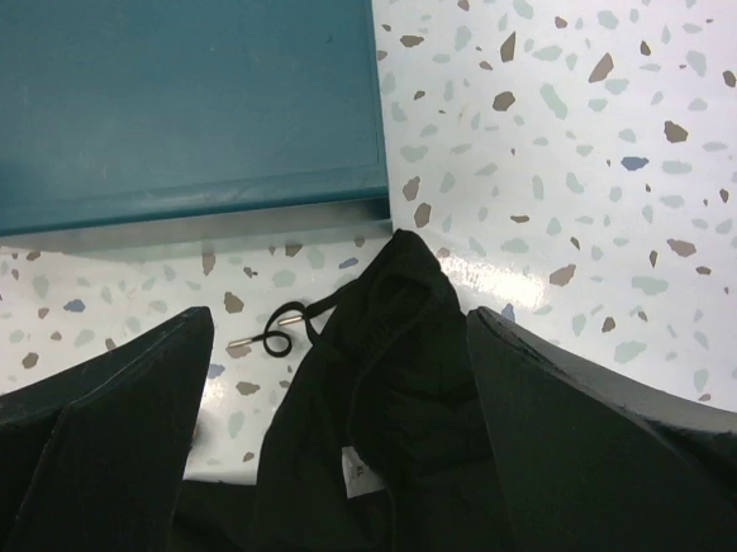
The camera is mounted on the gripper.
Question: Which is closest to the gripper fingers — the teal box at (x=167, y=58) or the black cloth at (x=395, y=388)?
Answer: the teal box

